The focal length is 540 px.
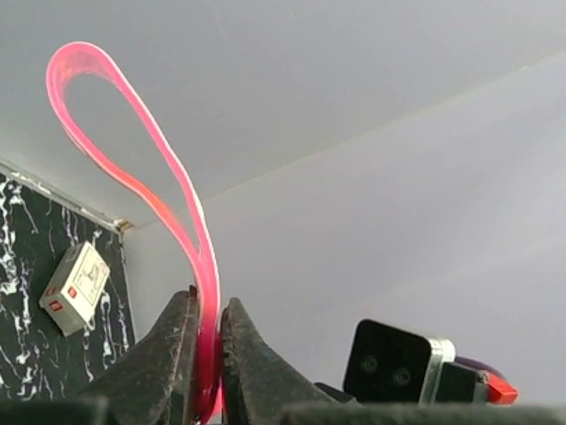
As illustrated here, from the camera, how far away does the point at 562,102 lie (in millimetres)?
744

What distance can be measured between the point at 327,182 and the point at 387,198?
0.302ft

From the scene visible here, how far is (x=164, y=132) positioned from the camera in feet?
2.302

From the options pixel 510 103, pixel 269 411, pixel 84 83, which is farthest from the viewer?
pixel 510 103

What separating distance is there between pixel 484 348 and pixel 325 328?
0.633 feet

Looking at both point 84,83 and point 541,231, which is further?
point 541,231

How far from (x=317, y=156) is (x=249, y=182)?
111mm

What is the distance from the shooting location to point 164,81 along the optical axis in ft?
2.056

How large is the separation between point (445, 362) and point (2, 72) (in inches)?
20.02

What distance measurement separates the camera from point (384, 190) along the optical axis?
0.778m

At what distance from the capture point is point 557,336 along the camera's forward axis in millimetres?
645

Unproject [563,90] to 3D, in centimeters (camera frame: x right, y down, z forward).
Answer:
(36.0, -15.7, 74.9)

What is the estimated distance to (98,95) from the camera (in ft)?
1.993

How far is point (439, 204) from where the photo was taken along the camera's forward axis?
746 mm

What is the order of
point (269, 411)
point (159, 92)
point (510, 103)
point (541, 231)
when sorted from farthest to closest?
point (510, 103) → point (541, 231) → point (159, 92) → point (269, 411)

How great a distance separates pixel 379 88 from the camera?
2.462 feet

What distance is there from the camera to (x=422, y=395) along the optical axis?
248mm

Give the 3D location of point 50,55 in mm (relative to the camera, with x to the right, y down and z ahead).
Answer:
(-240, -163, 539)

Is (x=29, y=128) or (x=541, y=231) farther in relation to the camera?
(x=541, y=231)

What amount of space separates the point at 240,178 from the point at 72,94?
31.5 cm

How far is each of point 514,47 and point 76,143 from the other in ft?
1.893

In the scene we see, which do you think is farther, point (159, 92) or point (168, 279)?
point (168, 279)

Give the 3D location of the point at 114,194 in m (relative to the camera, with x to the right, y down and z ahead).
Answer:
(-0.252, -0.027, 0.789)
